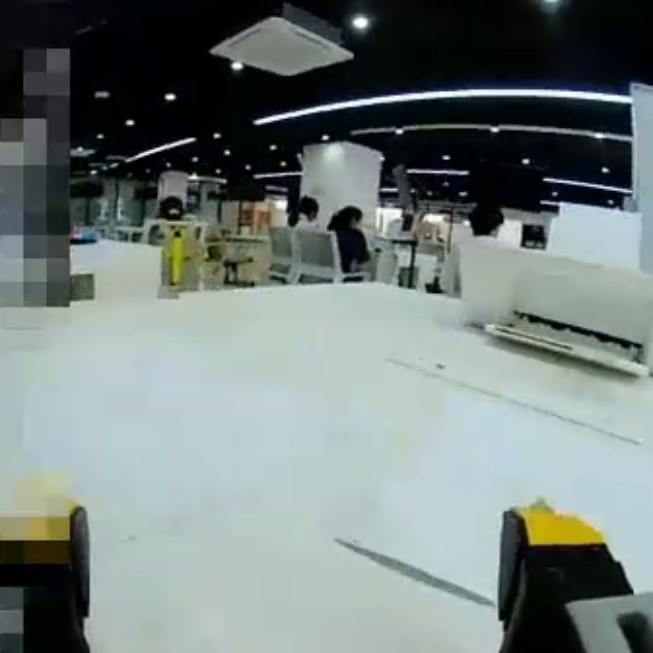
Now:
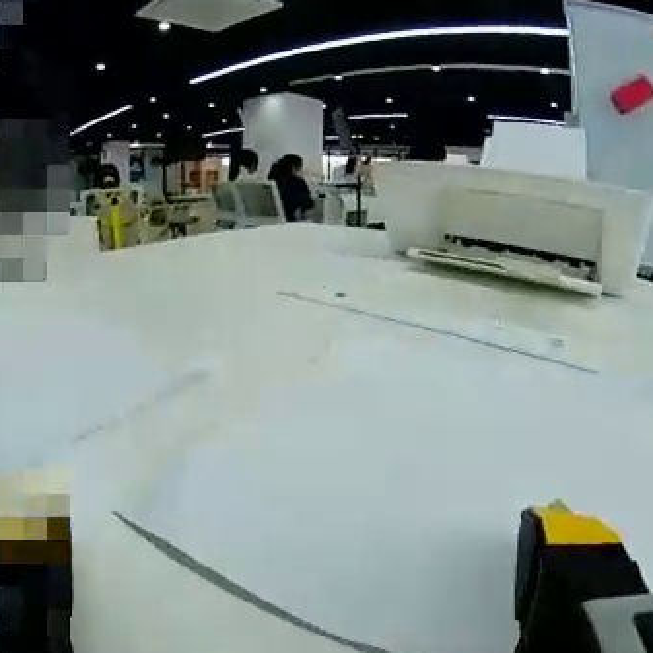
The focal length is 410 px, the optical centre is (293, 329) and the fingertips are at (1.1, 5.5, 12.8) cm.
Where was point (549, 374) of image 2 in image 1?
[597, 441]
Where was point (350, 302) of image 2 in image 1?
[425, 367]
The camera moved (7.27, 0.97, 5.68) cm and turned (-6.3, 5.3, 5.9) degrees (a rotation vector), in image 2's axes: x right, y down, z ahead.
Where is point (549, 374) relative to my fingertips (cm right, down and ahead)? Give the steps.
In image 1: (597, 441)
Lens distortion: too large to triangulate
Depth by eye ≈ 22.4 cm
Right of the camera ≈ 16.4 cm
Down from the camera ≈ 2.9 cm
From the fingertips = (right, down, depth) - fingertips = (16.4, 2.9, 22.4) - (1.1, 5.5, 12.8) = (15.3, -2.6, 9.6) cm
Between the fingers? no
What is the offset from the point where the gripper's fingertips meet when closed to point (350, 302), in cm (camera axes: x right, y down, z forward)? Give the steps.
In image 1: (425, 367)
Lens distortion: too large to triangulate
Depth by eye ≈ 36.6 cm
Right of the camera = (x - centre x) · depth / focal length = (350 - 293) · 36.6 / 410 = 5.1 cm
Down from the camera = (y - centre y) · depth / focal length = (302 - 329) · 36.6 / 410 = -2.4 cm
From the fingertips = (right, down, depth) - fingertips = (5.1, -2.4, 36.6) - (1.1, 5.5, 12.8) = (4.0, -7.9, 23.8) cm
Between the fingers? no
